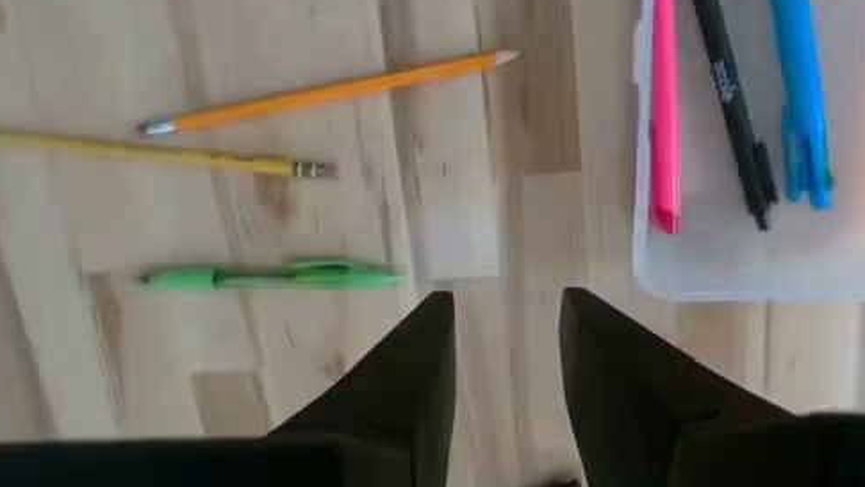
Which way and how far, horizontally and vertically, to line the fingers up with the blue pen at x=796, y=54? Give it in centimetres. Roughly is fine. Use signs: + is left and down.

-14, -3

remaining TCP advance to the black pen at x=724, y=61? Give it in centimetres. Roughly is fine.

17

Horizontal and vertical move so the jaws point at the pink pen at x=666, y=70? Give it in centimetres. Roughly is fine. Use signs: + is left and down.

-9, -2

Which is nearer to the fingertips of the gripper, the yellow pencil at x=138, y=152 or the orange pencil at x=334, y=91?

orange pencil

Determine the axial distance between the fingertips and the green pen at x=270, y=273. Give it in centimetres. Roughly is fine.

18

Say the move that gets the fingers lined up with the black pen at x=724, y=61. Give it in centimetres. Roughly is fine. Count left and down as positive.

-11, -3

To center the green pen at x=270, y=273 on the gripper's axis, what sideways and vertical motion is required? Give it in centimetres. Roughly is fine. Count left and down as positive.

11, 8

